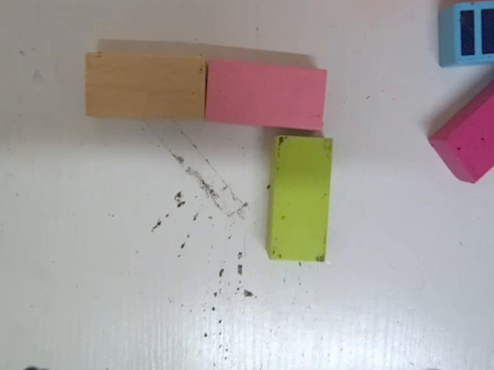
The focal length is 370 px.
* **distance camera to the lime green block at (300, 198) (centimeters):** 18.9
* **the lime green block at (300, 198) measured width (centimeters):** 3.1
* **Euclidean distance the light pink block at (265, 94) to the plain wood block at (145, 86) (centimeters):** 5.9
* **approx. length of the lime green block at (300, 198) (centimeters):** 6.0
* **depth to the plain wood block at (145, 86) (centimeters):** 18.4
* **camera-to-light pink block at (265, 94) distance (centimeters):** 18.5
